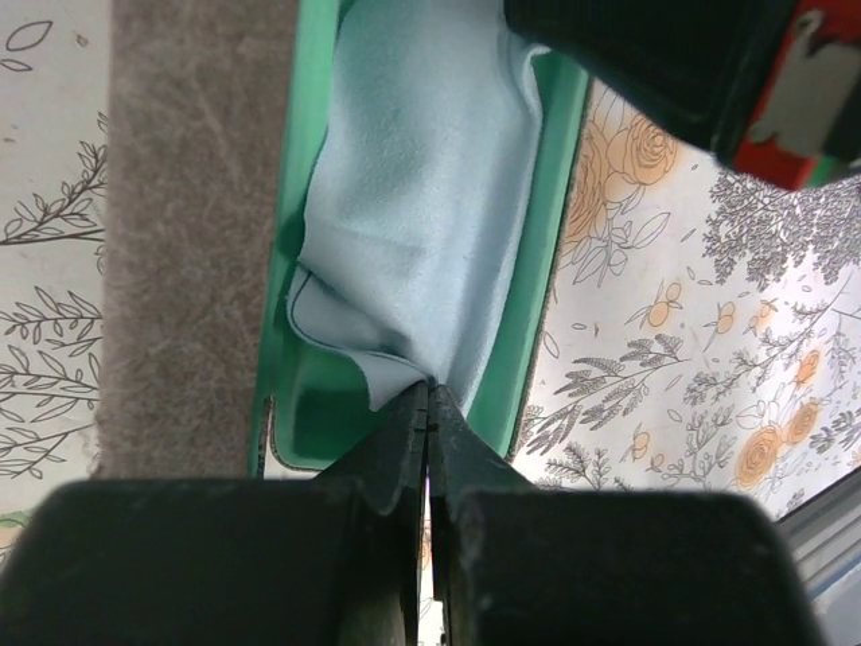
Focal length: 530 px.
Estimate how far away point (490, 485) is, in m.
0.080
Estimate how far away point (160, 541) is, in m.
0.032
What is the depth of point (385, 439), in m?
0.100
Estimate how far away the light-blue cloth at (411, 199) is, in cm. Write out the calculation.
Actual span ≈ 5.2 cm
Edges: (311, 180), (523, 221)
Span in the image = √((523 - 311)² + (221 - 180)²) = 216 px
Depth = focal length × actual span / span in the image = 530 × 5.2 / 216 = 12.8 cm
